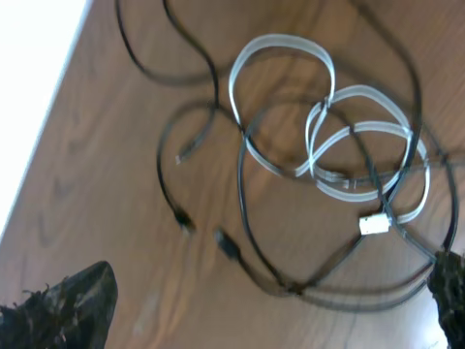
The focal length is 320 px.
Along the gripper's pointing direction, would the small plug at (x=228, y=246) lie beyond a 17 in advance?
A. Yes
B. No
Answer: B
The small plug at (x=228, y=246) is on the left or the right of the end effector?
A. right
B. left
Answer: B
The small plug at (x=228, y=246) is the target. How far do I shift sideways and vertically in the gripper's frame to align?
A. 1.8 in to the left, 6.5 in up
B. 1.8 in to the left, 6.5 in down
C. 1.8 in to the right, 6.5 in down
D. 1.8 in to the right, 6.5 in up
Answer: B
